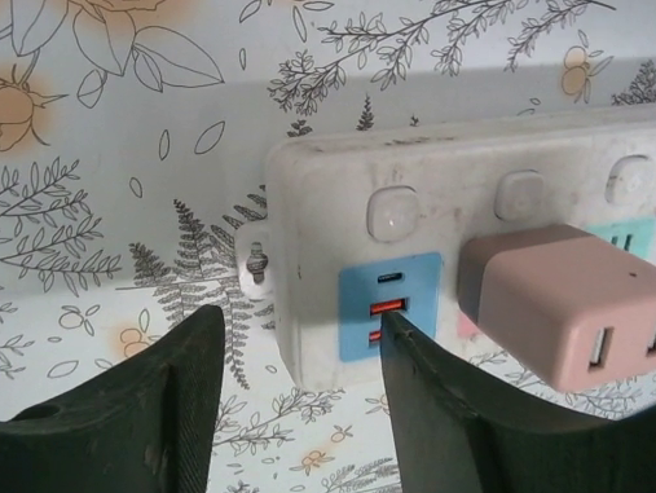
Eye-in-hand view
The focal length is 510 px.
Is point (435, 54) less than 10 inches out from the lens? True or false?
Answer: true
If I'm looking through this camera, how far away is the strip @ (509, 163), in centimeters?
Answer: 15.2
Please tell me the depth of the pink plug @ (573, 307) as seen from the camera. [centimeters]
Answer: 12.2
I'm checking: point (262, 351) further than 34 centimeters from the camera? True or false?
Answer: false
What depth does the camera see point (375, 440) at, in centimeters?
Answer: 22.4
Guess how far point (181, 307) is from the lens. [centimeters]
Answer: 16.8
